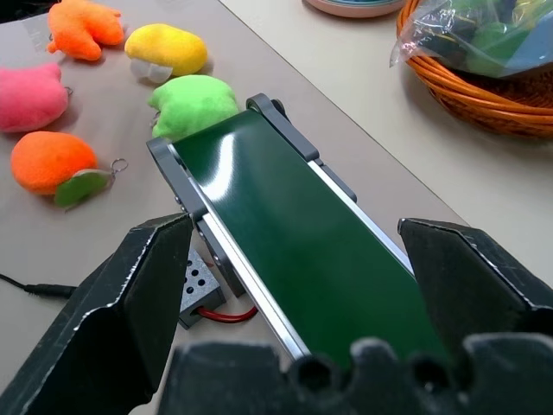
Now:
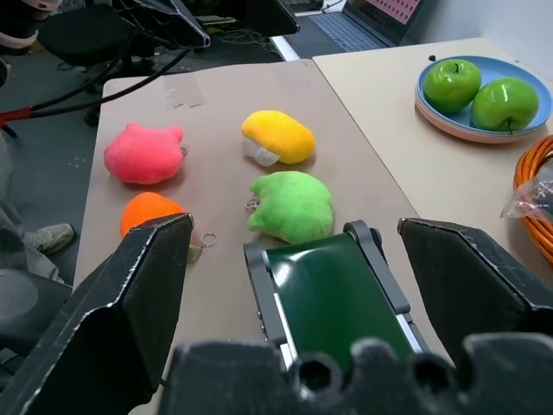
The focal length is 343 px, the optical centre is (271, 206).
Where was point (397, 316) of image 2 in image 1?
[309, 163]
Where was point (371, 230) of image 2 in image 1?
[272, 101]
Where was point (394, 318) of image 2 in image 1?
[307, 166]
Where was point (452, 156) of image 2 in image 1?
[343, 33]
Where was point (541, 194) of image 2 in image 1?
[417, 31]
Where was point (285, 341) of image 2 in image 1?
[207, 212]
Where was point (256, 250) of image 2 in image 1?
[160, 144]
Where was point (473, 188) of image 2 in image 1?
[366, 57]
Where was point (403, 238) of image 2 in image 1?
on the gripper
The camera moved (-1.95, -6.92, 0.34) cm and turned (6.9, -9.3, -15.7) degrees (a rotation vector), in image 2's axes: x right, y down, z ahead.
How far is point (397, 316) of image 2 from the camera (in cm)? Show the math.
Match in image 1: (309, 163)
Lens distortion: small
Corrected for the turn = (309, 163) rotated by (-6.9, 9.3, 15.7) degrees = (371, 223)
Shift in y = 223 - 316 = -93 px
Pixels from centre = 223 - 206 = 17 px
Depth = (focal length * move down - pixels from centre * move ahead) / shift = (343 * (-6.92) - 17 * 0.34) / (-93) = (-2373.56 - 5.78) / (-93) = -2379.34 / (-93) = 25.6 cm
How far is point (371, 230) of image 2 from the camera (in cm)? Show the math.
Match in image 1: (272, 101)
Lens distortion: small
Corrected for the turn = (272, 101) rotated by (-6.9, 9.3, 15.7) degrees = (350, 154)
Shift in y = 154 - 230 = -76 px
Pixels from centre = 154 - 206 = -52 px
Depth = (focal length * move down - pixels from centre * move ahead) / shift = (343 * (-6.92) - (-52) * 0.34) / (-76) = (-2373.56 - (-17.68)) / (-76) = -2355.88 / (-76) = 31.0 cm
